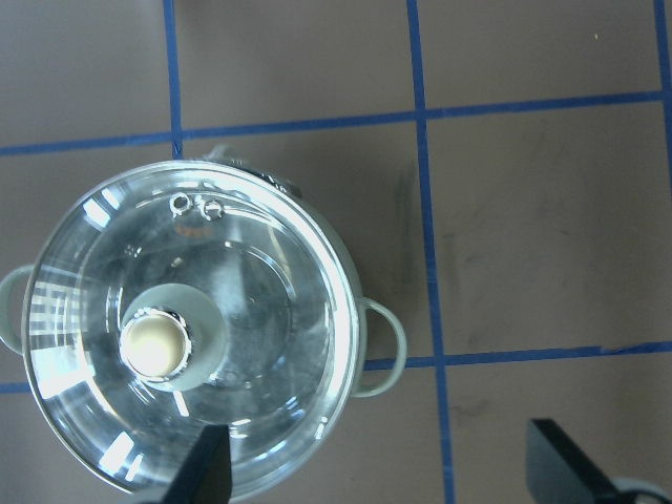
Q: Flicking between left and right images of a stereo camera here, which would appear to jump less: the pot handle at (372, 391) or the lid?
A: the pot handle
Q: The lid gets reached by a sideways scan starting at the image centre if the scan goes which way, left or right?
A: left
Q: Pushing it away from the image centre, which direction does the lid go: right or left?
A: left
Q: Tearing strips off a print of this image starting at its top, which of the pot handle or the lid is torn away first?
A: the lid
